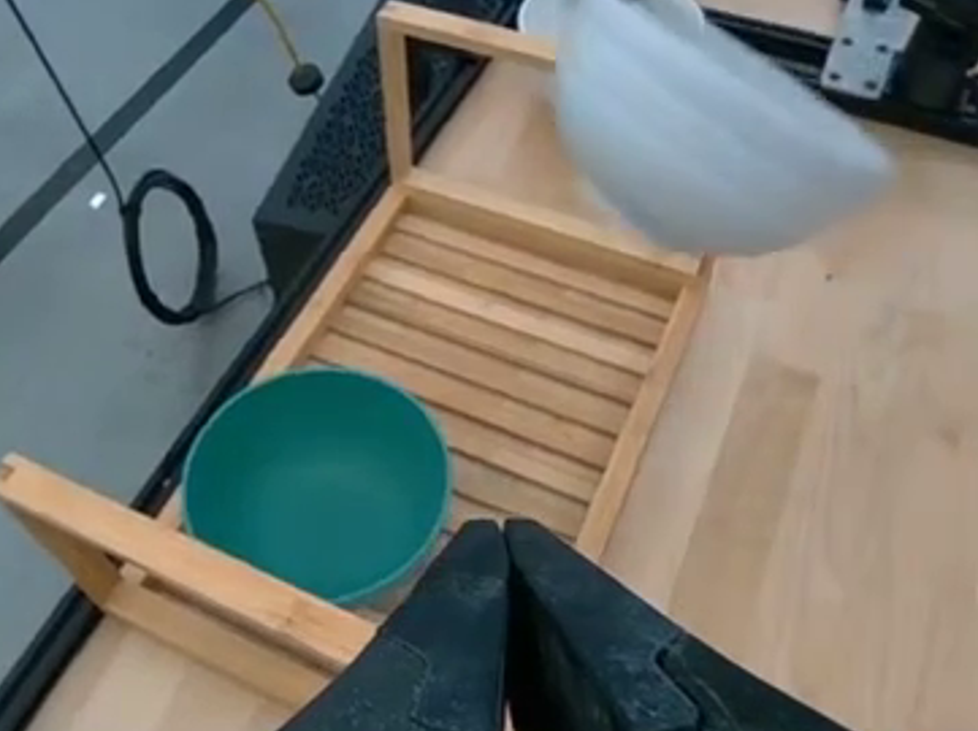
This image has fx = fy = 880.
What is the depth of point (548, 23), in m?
0.74
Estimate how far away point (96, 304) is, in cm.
173.8
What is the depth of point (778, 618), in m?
0.51
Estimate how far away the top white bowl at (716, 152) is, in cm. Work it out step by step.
Physical size ≈ 12.5 cm
Opposite edges: (560, 49), (826, 226)
Size in pixels = √((826 - 560)² + (226 - 49)²) = 320 px
Depth = focal length × physical size / size in pixels = 880 × 12.5 / 320 = 34.4 cm
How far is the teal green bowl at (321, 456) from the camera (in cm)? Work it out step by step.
Physical size ≈ 14.9 cm
Opposite edges: (208, 420), (438, 530)
Size in pixels = √((438 - 208)² + (530 - 420)²) = 255 px
Depth = focal length × physical size / size in pixels = 880 × 14.9 / 255 = 51.4 cm
